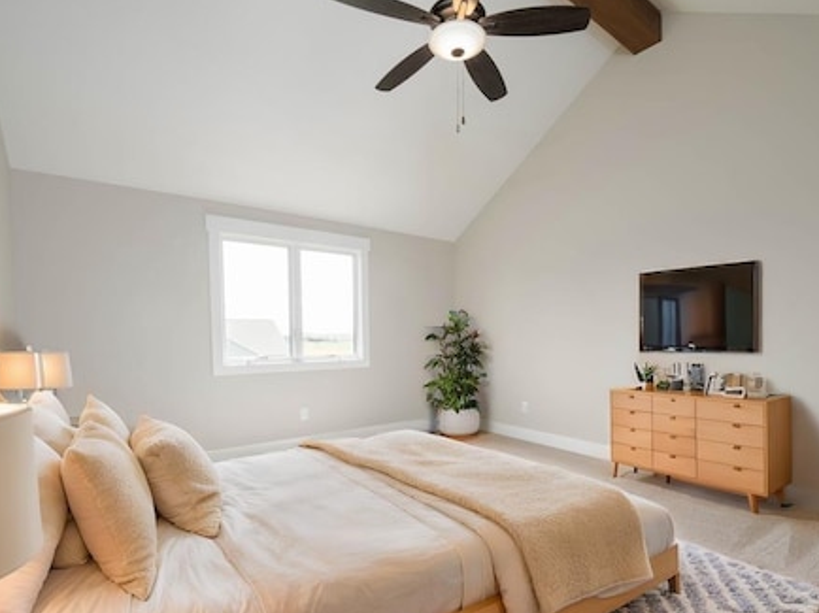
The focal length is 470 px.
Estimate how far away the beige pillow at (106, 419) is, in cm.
180.3
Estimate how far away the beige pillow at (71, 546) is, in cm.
131.4
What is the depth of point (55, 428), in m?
1.70
